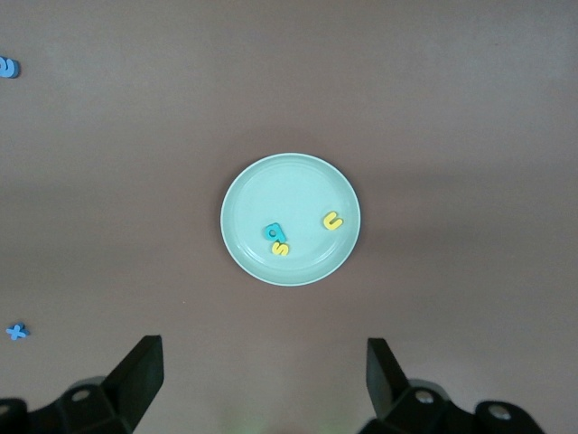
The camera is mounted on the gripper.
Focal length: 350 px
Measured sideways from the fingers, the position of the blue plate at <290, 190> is 1.3 centimetres to the right.
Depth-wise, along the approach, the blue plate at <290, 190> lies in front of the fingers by 34.9 centimetres.
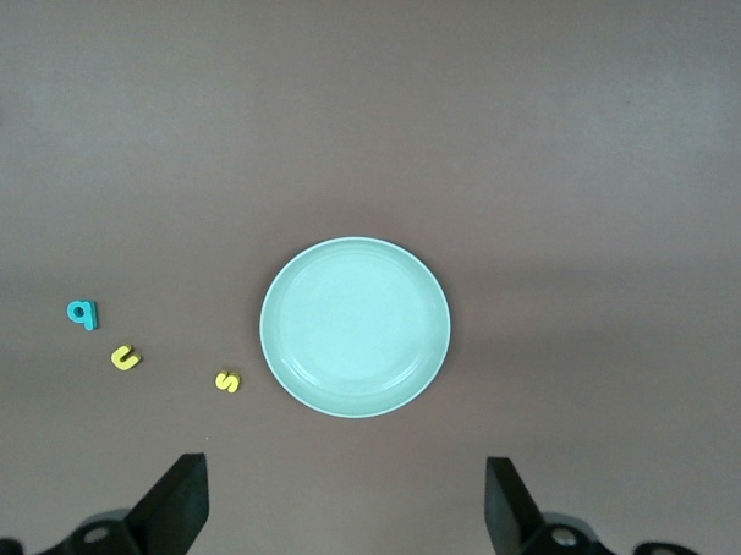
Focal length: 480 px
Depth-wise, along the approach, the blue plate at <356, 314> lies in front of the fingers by 34.9 centimetres.
